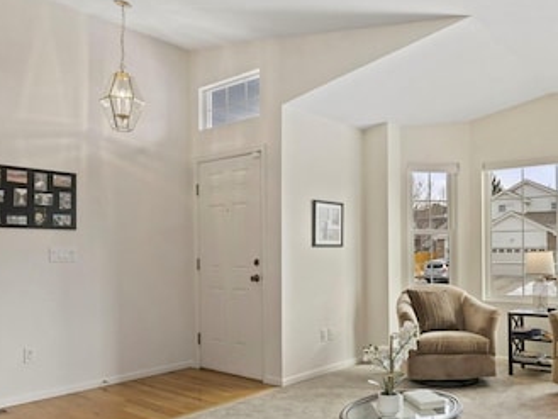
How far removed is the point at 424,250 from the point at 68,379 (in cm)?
373

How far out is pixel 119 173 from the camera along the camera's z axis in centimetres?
500

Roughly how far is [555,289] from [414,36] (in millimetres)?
3044

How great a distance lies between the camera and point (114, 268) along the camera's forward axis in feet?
16.0

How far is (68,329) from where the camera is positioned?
4545mm

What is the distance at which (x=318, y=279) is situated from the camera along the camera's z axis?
4887 millimetres

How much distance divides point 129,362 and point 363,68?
3388 millimetres

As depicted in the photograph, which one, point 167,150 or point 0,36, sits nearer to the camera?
point 0,36

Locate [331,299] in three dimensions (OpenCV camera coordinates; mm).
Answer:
(545, 913, 5004)

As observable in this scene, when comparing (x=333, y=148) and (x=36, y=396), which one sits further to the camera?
(x=333, y=148)

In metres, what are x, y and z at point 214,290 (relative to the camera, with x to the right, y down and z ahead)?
(-0.62, 0.83, 5.17)

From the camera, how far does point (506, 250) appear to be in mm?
5258

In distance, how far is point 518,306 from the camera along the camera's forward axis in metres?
5.07

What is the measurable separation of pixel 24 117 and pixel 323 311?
3014mm

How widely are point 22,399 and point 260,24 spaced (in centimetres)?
360

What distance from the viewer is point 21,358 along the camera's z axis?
4284 millimetres

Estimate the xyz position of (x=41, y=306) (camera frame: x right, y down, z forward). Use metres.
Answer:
(-1.91, 0.82, 4.43)

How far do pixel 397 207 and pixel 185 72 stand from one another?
2.61 metres

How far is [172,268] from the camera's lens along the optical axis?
5255 mm

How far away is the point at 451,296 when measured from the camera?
15.6ft

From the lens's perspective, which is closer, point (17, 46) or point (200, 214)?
point (17, 46)
